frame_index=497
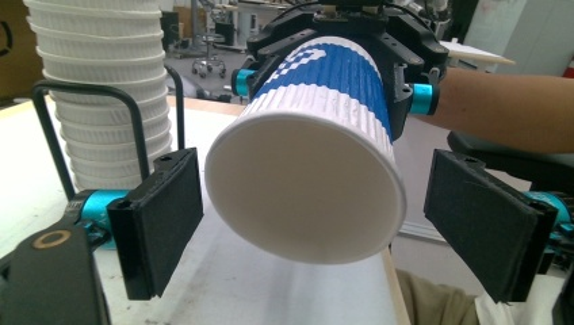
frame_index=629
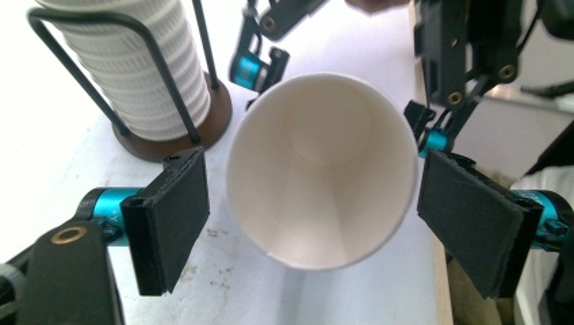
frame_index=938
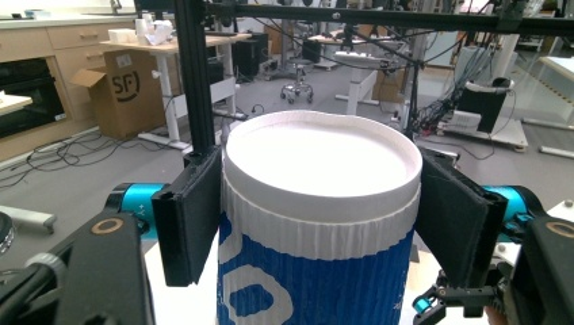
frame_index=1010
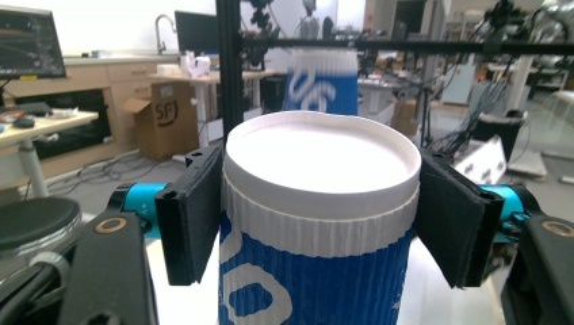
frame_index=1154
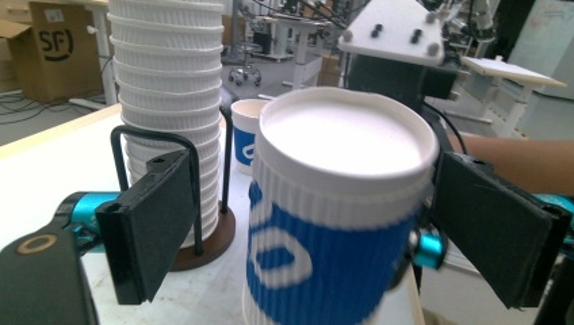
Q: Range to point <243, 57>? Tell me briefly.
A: 157.0 in, roughly.
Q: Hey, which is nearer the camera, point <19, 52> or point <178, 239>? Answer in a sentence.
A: It's point <178, 239>.
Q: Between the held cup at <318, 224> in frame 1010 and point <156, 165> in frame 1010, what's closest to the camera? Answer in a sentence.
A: The closer one is the held cup at <318, 224> in frame 1010.
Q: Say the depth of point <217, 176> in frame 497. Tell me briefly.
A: 3.7 in.
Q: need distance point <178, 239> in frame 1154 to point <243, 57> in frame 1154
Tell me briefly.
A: 165.3 in or so.
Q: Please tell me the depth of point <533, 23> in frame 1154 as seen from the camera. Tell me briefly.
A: Looks like 149.8 in.
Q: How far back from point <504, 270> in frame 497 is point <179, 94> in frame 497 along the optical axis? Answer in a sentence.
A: Depth difference is 7.6 in.
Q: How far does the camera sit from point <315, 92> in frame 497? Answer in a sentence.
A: Its depth is about 3.7 in.
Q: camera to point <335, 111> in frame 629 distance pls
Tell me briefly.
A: About 5.8 in from the camera.
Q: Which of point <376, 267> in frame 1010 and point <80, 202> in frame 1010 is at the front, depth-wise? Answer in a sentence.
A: That would be point <376, 267> in frame 1010.
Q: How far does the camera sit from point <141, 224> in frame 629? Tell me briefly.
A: Somewhere near 2.6 in.
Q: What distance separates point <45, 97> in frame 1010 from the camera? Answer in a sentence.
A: The camera is 82.0 in from point <45, 97> in frame 1010.
